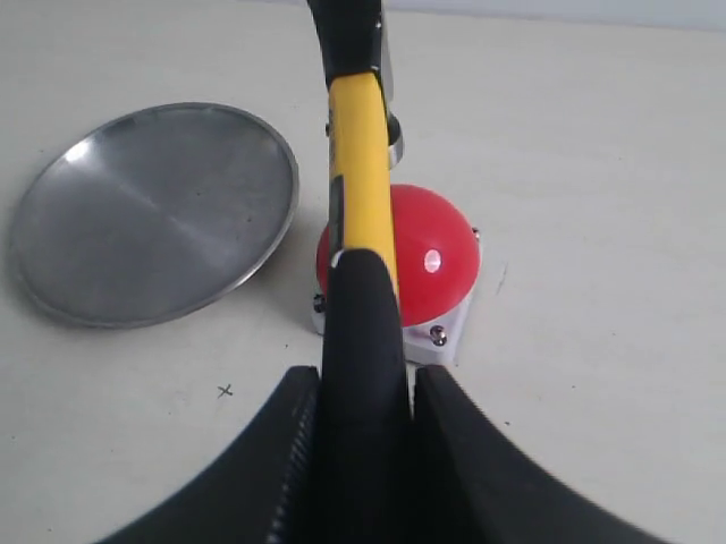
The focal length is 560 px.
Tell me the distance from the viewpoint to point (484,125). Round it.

45 cm

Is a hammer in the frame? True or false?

true

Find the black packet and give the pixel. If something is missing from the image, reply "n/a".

n/a

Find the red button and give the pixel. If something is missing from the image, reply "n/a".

(425,255)

